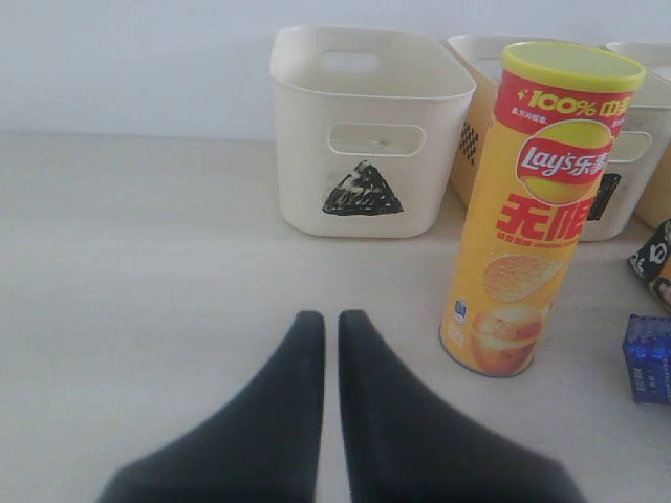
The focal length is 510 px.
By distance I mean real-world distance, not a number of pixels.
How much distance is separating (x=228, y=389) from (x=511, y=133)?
224 millimetres

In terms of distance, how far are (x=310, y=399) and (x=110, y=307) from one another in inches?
13.43

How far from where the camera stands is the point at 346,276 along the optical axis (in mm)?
429

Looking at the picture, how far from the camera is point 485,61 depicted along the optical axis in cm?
61.5

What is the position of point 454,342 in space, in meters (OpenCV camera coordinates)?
(0.081, 0.077, 0.347)

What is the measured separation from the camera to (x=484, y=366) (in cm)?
34.1

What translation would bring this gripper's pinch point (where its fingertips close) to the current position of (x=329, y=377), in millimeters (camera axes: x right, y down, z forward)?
(-2, 1, -7)

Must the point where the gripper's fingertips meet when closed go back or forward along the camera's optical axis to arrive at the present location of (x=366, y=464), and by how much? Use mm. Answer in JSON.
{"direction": "back", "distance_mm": 61}

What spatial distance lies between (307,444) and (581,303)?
0.416 meters

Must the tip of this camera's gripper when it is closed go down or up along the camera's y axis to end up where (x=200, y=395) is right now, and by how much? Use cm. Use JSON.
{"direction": "down", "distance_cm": 7.1}

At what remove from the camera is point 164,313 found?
0.377m

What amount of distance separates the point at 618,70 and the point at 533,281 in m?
0.120

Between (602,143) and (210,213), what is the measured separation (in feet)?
1.161

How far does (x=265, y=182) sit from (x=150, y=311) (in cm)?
22.1

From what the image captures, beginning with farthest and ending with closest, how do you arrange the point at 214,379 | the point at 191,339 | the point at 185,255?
the point at 185,255
the point at 191,339
the point at 214,379

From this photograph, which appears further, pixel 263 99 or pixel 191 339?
pixel 263 99

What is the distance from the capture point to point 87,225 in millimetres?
464

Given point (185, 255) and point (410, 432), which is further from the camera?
point (185, 255)

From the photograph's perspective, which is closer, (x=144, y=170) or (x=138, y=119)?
(x=144, y=170)

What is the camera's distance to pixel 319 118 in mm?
393

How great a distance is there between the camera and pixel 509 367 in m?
0.341

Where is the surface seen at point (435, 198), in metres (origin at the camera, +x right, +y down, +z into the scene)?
(0.091, -0.026, 0.461)

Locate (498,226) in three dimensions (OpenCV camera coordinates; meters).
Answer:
(0.091, -0.001, 0.284)

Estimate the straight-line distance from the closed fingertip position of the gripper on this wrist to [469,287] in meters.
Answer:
0.216

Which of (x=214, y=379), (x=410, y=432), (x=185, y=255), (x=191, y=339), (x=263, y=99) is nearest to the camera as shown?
(x=410, y=432)

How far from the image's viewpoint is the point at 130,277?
409mm

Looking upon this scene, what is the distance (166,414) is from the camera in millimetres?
306
